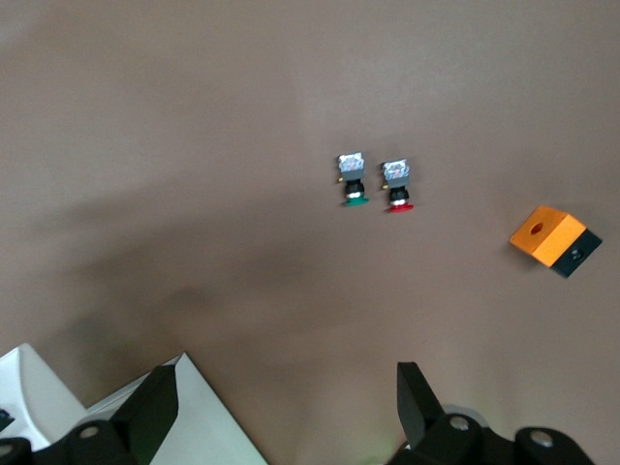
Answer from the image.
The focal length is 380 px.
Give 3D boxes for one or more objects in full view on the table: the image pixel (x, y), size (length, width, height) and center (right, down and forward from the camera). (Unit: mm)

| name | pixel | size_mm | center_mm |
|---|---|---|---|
| orange and black block | [556, 238] | [73, 72, 78] | [355, 8, 549] |

